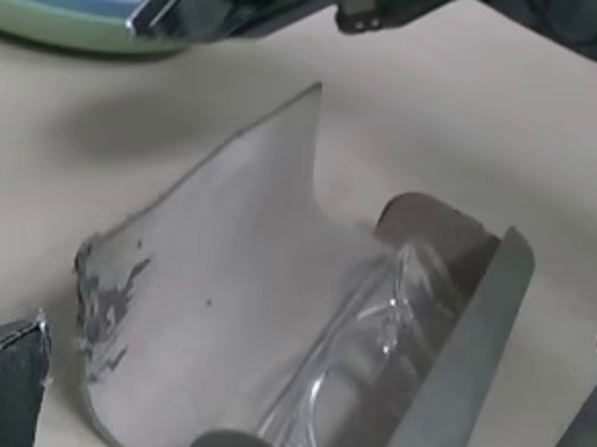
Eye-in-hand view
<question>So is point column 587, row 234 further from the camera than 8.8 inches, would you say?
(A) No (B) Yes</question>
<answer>(B)</answer>
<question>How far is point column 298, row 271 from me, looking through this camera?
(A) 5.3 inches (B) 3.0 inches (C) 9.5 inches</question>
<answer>(C)</answer>
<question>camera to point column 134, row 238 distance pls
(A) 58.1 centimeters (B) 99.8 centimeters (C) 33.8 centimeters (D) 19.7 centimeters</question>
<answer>(D)</answer>
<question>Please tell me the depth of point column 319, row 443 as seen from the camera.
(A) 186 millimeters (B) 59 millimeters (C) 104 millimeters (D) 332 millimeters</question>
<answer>(A)</answer>
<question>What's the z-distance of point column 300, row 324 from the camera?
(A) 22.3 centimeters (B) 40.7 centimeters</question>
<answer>(A)</answer>
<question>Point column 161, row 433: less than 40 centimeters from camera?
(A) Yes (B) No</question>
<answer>(A)</answer>
